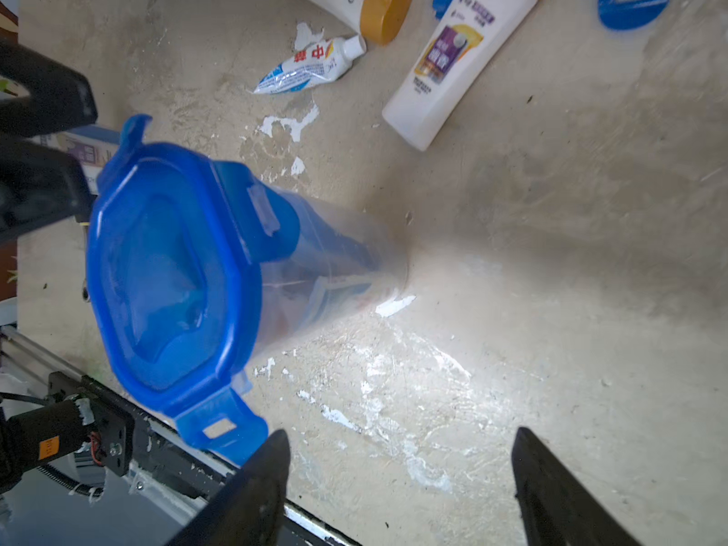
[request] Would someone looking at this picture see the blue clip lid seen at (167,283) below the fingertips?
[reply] no
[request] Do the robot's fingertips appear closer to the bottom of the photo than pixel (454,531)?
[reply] no
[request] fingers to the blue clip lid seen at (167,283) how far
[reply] 9.1 cm
